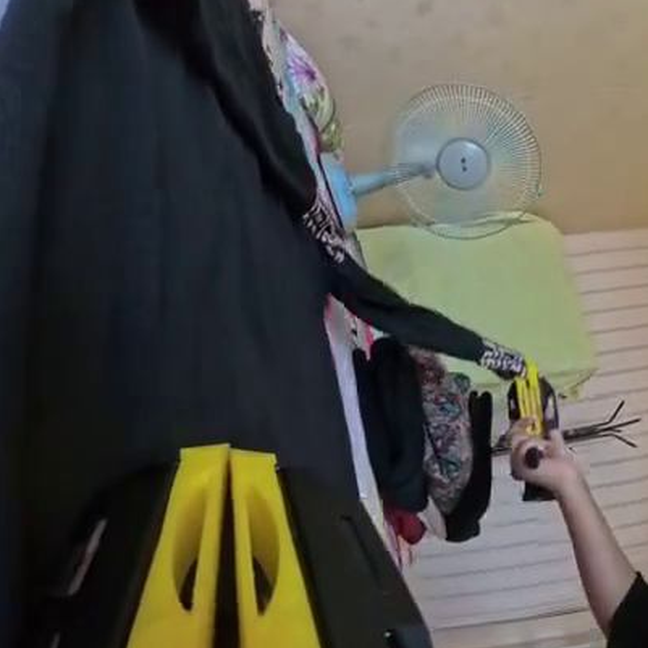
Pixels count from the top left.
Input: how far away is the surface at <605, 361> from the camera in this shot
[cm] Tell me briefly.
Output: That's 243 centimetres.
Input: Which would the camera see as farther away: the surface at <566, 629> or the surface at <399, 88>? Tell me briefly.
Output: It's the surface at <566, 629>.
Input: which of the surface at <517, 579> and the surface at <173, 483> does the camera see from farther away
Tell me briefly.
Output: I'd go with the surface at <517, 579>.
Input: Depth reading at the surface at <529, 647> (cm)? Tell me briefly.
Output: The depth is 198 centimetres.
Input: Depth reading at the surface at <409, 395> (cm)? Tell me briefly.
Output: Roughly 74 centimetres from the viewpoint.
